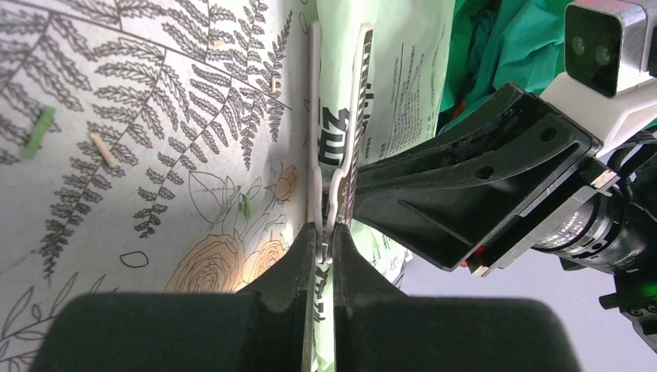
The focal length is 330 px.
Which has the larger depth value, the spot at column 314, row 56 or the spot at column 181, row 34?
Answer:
The spot at column 314, row 56.
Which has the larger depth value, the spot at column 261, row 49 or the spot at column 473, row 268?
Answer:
The spot at column 473, row 268.
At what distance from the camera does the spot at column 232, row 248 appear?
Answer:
127 mm.
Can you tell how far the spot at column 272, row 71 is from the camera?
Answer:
123 mm.
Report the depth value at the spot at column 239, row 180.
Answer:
121 mm.
